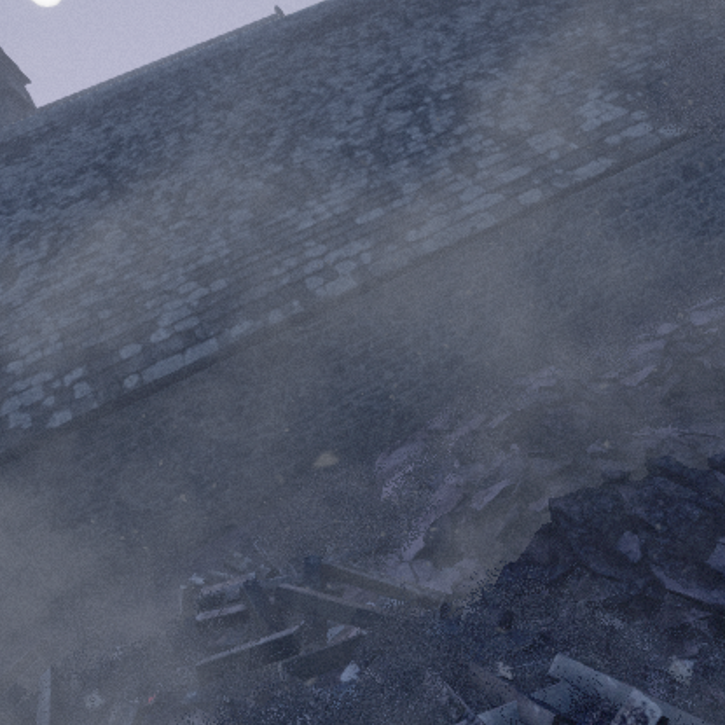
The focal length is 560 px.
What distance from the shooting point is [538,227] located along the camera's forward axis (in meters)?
9.97

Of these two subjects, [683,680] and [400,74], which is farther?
[400,74]

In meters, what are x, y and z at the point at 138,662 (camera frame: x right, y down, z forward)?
(-2.70, 3.59, 6.78)

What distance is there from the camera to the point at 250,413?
9.20 metres

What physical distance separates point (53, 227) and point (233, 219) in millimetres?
3825

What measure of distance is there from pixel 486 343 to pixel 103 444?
6.64 meters

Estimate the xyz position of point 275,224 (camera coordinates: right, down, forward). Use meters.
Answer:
(-1.62, -2.55, 10.06)

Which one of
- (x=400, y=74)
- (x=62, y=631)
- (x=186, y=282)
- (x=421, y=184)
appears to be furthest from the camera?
(x=400, y=74)

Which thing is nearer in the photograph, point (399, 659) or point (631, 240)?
point (399, 659)

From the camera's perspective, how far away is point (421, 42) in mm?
12650

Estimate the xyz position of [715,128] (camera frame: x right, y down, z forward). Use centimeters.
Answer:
(621, -416, 1002)

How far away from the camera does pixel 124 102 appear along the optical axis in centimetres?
1311

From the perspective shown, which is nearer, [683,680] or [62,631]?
[683,680]

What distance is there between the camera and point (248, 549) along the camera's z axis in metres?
8.73

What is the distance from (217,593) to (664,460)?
17.9 ft

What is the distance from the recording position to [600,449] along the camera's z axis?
21.3 feet

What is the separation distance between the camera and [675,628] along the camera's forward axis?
14.7 feet

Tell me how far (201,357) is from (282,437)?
193cm

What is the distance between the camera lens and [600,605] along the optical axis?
4.80 meters

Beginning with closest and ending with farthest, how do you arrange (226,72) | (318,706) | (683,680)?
(683,680) → (318,706) → (226,72)

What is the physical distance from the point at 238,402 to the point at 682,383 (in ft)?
20.6

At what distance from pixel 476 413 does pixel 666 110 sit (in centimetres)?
657

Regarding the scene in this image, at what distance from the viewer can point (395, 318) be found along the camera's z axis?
957 centimetres
